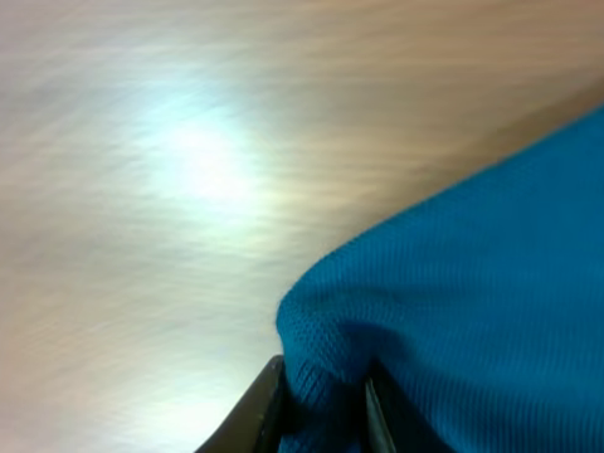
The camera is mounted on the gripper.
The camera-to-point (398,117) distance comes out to 94 millimetres.
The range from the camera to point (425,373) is 98 millimetres.
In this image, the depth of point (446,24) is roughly 89 millimetres.
